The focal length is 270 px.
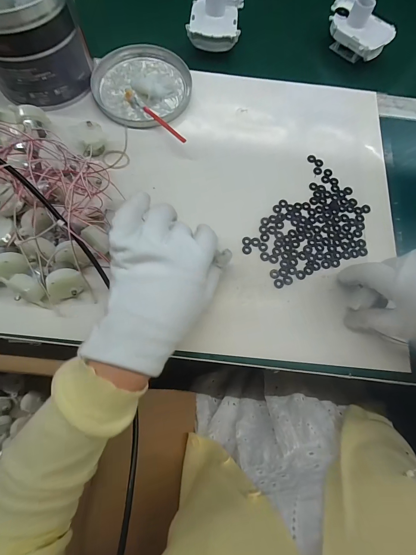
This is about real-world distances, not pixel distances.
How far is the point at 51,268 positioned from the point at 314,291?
0.900ft

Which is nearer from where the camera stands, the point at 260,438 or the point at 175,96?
the point at 260,438

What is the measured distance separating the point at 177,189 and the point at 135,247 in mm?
145

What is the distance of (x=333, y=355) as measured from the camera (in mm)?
273

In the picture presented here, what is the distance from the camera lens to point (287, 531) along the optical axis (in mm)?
195

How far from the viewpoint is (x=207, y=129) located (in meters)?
0.351

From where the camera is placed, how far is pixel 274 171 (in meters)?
0.336

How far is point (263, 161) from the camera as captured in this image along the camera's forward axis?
1.123ft

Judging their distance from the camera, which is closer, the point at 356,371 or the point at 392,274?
the point at 392,274

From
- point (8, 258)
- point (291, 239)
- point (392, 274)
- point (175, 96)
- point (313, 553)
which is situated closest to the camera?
point (313, 553)

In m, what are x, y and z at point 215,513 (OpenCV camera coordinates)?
(0.007, 0.193, 0.218)

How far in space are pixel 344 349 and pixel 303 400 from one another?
103 millimetres

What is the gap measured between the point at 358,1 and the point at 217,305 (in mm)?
454

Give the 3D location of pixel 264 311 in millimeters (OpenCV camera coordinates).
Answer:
(60, 36, 283)

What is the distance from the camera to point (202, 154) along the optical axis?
13.36 inches

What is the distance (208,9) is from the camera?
0.368 m

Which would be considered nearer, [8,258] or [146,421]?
[8,258]

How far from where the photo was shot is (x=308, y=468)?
0.810 ft

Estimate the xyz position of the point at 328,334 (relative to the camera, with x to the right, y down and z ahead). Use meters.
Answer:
(0.126, 0.059, 0.278)

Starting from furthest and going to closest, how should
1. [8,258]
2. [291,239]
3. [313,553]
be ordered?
[291,239] → [8,258] → [313,553]

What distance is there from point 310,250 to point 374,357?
0.130 meters

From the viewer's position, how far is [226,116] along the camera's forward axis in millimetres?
358

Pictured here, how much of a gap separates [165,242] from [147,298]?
0.049 meters
